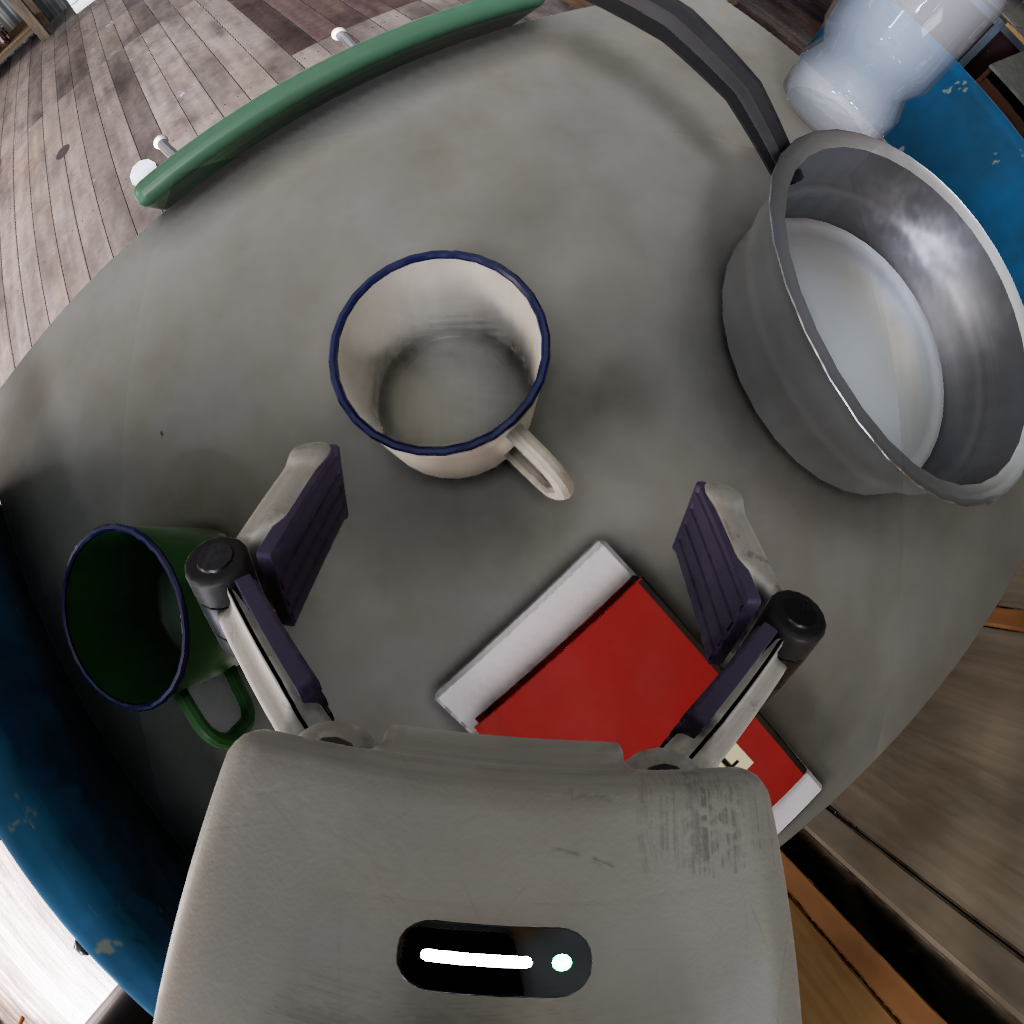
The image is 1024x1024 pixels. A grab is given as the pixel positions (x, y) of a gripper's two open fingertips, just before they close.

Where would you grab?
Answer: [[465, 410], [476, 502]]

